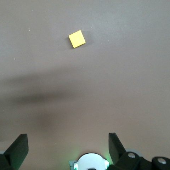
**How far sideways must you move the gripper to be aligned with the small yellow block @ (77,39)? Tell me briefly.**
Estimate: 1.4cm right.

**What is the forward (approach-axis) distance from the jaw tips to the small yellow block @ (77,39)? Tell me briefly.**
It's 37.5cm.

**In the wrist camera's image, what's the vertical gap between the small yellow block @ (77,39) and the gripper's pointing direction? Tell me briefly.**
Just 19.2cm up.

